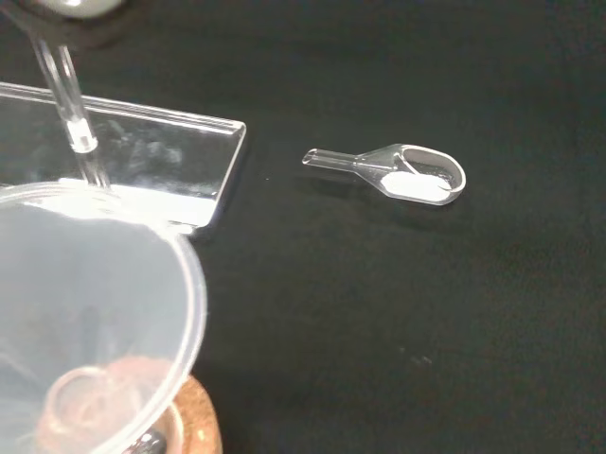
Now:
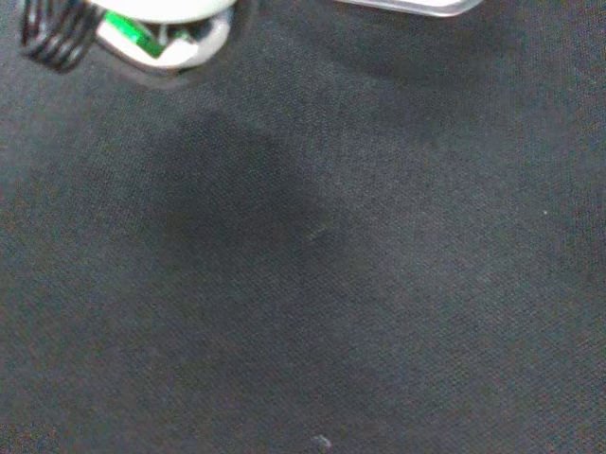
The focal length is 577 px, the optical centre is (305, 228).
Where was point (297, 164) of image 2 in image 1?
[386, 259]
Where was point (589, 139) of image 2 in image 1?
[498, 252]
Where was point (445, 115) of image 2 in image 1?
[442, 242]
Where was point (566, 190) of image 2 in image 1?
[488, 271]
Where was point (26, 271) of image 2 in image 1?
[297, 294]
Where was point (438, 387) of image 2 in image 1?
[440, 335]
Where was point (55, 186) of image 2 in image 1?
[301, 266]
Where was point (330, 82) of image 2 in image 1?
[397, 229]
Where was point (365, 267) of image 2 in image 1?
[413, 296]
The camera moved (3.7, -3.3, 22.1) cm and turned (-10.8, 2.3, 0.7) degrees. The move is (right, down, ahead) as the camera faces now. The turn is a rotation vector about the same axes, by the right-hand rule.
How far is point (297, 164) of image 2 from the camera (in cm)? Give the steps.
Same point in image 1: (386, 259)
Lens distortion: small
Corrected for the turn = (386, 259) rotated by (10.8, -2.3, -0.7) degrees = (363, 149)
Disparity in x = 363 - 297 = 66 px
Pixels from centre = 363 - 305 = 58 px
Depth = (focal length * move right - pixels from centre * move ahead) / disparity = (577 * 3.7 - 58 * 22.1) / 66 = (2134.9 - 1281.8) / 66 = 853.1 / 66 = 12.9 cm
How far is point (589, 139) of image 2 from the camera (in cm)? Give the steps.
Same point in image 1: (498, 252)
Lens distortion: small
Corrected for the turn = (498, 252) rotated by (10.8, -2.3, -0.7) degrees = (474, 141)
Disparity in x = 474 - 589 = -115 px
Pixels from centre = 474 - 305 = 169 px
Depth = (focal length * move right - pixels from centre * move ahead) / disparity = (577 * 3.7 - 169 * 22.1) / (-115) = (2134.9 - 3734.9) / (-115) = -1600 / (-115) = 13.9 cm
